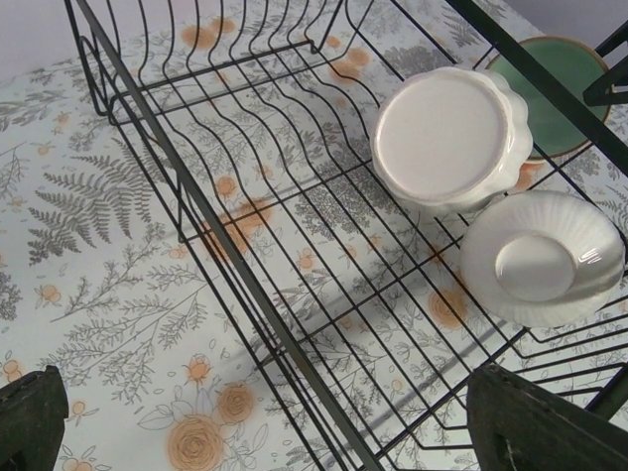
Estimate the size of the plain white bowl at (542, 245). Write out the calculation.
Real size ≈ 10.9 cm
Opposite edges: (542, 190), (542, 326)
Apparent size = 326 - 190 = 136 px
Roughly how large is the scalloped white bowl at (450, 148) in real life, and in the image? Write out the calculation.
Real size ≈ 12.4 cm
Opposite edges: (442, 67), (459, 211)
Apparent size = √((459 - 442)² + (211 - 67)²) = 145 px
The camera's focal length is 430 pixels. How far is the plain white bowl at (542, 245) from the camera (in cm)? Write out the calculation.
Distance = focal length × real size / apparent size = 430 × 10.9 / 136 = 34.5 cm
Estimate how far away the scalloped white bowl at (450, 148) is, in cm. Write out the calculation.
Distance = focal length × real size / apparent size = 430 × 12.4 / 145 = 36.8 cm
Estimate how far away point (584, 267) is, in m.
0.310
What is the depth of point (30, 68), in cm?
43.2
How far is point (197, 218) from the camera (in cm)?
37.6
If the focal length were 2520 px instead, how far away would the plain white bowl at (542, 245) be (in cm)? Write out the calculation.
Distance = focal length × real size / apparent size = 2520 × 10.9 / 136 = 202.0 cm
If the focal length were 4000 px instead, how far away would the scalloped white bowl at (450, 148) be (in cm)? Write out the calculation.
Distance = focal length × real size / apparent size = 4000 × 12.4 / 145 = 342.1 cm
